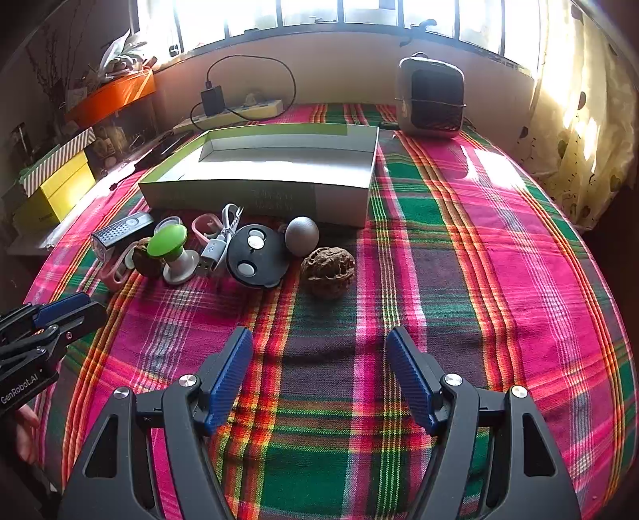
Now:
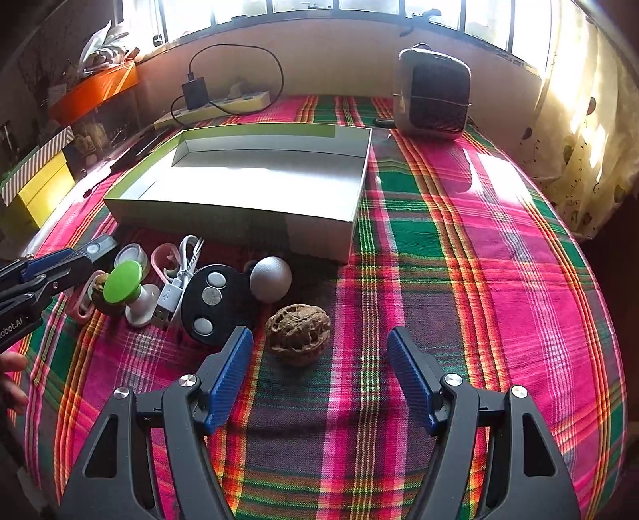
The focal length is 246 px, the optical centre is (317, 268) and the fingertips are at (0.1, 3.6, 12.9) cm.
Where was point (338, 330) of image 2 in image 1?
[360, 275]
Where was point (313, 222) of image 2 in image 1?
[337, 191]
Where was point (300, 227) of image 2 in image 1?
[326, 197]
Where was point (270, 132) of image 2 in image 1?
[288, 132]
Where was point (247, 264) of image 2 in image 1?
[279, 227]
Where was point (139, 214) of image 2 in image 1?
[174, 196]
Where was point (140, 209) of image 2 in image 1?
[176, 190]
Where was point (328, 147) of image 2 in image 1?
[341, 144]
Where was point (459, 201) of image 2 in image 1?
[457, 185]
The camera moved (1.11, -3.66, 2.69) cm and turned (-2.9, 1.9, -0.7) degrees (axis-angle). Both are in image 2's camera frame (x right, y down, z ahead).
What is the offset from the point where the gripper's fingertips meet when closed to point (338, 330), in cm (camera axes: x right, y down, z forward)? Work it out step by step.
In image 1: (360, 275)
Lens distortion: small
Without the rotation = (360, 275) rotated by (2.9, -1.9, 0.7) degrees = (352, 263)
Shift in y = 263 - 330 = -67 px
Pixels from centre = 263 - 268 = -5 px
Depth = (focal length × move down - pixels from centre × move ahead) / shift = (246 × (-3.66) - (-5) × 2.69) / (-67) = (-900.36 - (-13.45)) / (-67) = -886.91 / (-67) = 13.2 cm
Right of the camera = (x - centre x) × depth / focal length = (338 - 317) × 13.2 / 246 = 1.1 cm
Down from the camera = (y - centre y) × depth / focal length = (330 - 268) × 13.2 / 246 = 3.3 cm
From the fingertips = (right, down, depth) - fingertips = (1.1, 3.3, 13.2) - (0.1, 3.6, 12.9) = (1.0, -0.3, 0.3) cm
Would the fingertips close on that exact spot? yes
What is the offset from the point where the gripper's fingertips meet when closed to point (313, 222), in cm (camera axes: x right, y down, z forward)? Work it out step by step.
In image 1: (337, 191)
Lens distortion: small
Without the rotation = (337, 191) rotated by (2.9, -1.9, 0.7) degrees = (330, 177)
Shift in y = 177 - 222 = -45 px
Pixels from centre = 177 - 268 = -91 px
Depth = (focal length × move down - pixels from centre × move ahead) / shift = (246 × (-3.66) - (-91) × 2.69) / (-45) = (-900.36 - (-244.79)) / (-45) = -655.57 / (-45) = 14.6 cm
Right of the camera = (x - centre x) × depth / focal length = (313 - 317) × 14.6 / 246 = -0.2 cm
Down from the camera = (y - centre y) × depth / focal length = (222 - 268) × 14.6 / 246 = -2.7 cm
From the fingertips = (right, down, depth) - fingertips = (-0.2, -2.7, 14.6) - (0.1, 3.6, 12.9) = (-0.3, -6.3, 1.7) cm
Would the fingertips close on that exact spot? no
